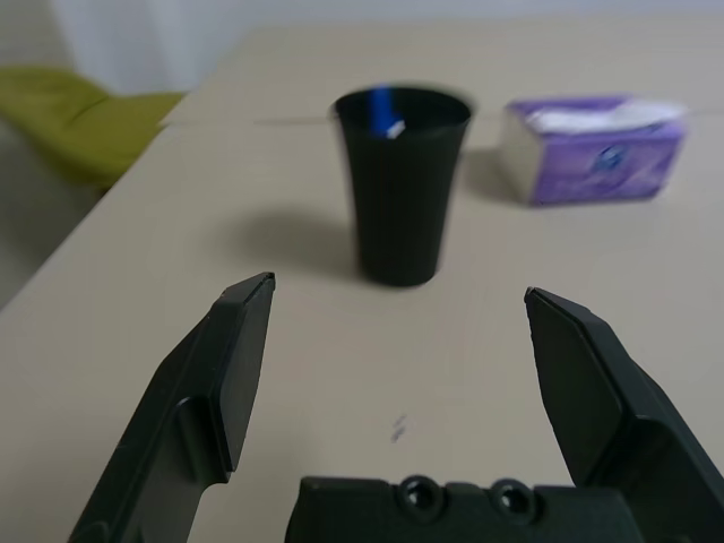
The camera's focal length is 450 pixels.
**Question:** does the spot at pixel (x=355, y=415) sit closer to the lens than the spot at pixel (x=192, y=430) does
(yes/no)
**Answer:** no

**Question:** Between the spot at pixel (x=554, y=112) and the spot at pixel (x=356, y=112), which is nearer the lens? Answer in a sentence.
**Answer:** Between the spot at pixel (x=356, y=112) and the spot at pixel (x=554, y=112), the one more in the foreground is the spot at pixel (x=356, y=112).

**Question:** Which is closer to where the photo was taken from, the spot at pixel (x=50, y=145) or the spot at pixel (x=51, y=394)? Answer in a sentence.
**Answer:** Between the spot at pixel (x=50, y=145) and the spot at pixel (x=51, y=394), the lens is nearest to the spot at pixel (x=51, y=394).

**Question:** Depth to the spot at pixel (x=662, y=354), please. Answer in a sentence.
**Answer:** The depth at the spot at pixel (x=662, y=354) is 10.2 in.

